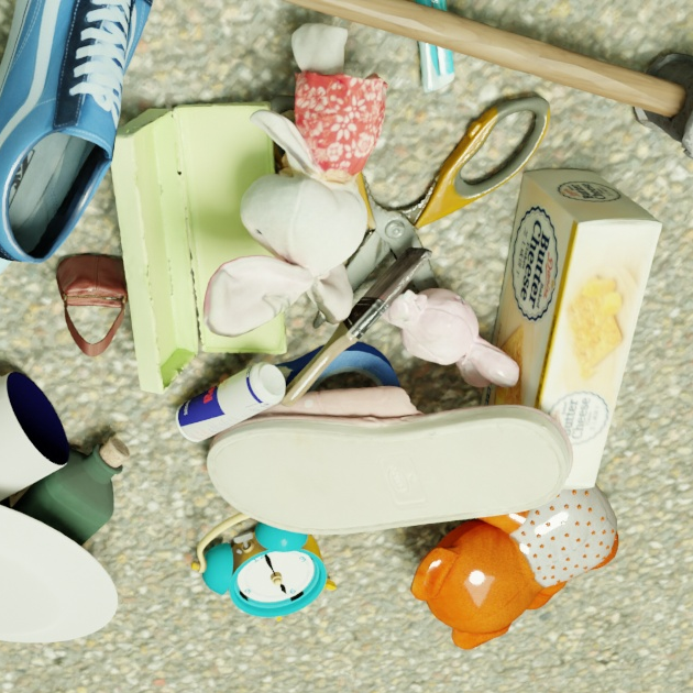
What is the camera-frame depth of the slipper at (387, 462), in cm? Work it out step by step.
Edges: (209, 478), (572, 462)
Real size parallel to the image plane ≈ 26.9 cm
Size in pixels = sqrt((572 - 209)^2 + (478 - 462)^2) = 363 px
Focal length ≈ 1010 px
Distance = focal length * real size / size in pixels = 1010 * 26.9 / 363 = 74.8 cm
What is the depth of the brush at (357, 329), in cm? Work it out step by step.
Edges: (424, 248), (281, 403)
Real size parallel to the image plane ≈ 15.0 cm
Size in pixels = sqrt((424 - 281)^2 + (403 - 248)^2) = 211 px
Distance = focal length * real size / size in pixels = 1010 * 15.0 / 211 = 71.8 cm
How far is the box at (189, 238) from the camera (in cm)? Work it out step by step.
Edges: (187, 104), (218, 353)
Real size parallel to the image plane ≈ 17.3 cm
Size in pixels = sqrt((218 - 187)^2 + (353 - 104)^2) = 251 px
Distance = focal length * real size / size in pixels = 1010 * 17.3 / 251 = 69.6 cm
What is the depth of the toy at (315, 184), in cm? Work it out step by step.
Edges: (323, 23), (240, 335)
Real size parallel to the image plane ≈ 20.3 cm
Size in pixels = sqrt((323 - 240)^2 + (335 - 23)^2) = 323 px
Distance = focal length * real size / size in pixels = 1010 * 20.3 / 323 = 63.5 cm
